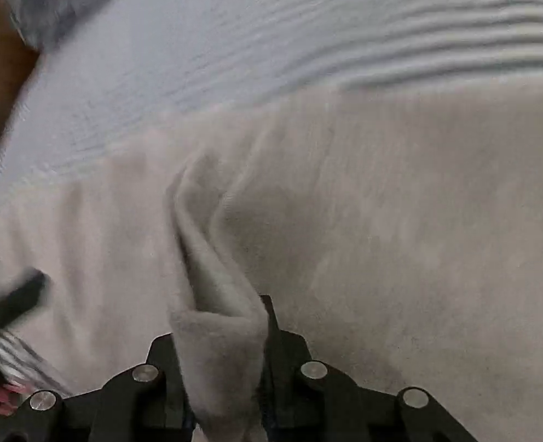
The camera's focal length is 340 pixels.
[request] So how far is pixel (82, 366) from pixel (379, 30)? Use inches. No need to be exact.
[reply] Somewhere around 12 inches.
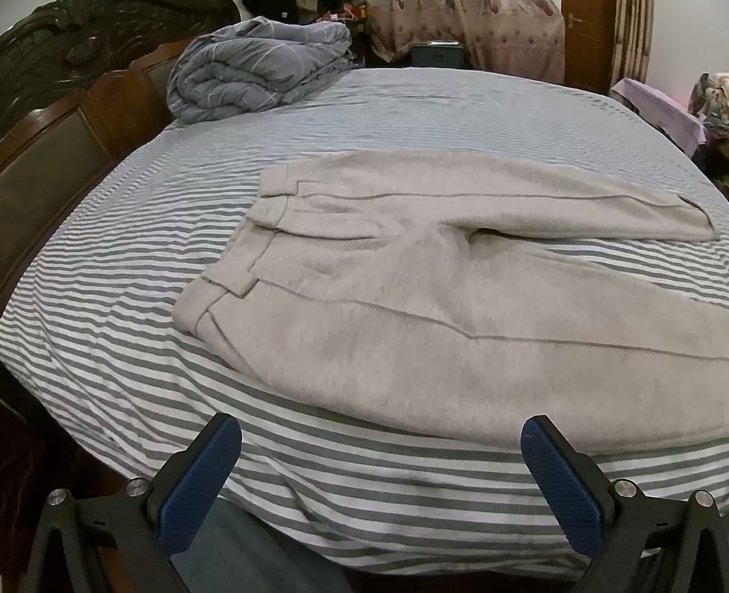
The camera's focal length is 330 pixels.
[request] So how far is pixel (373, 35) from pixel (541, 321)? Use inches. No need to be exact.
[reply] Somewhere around 125 inches.
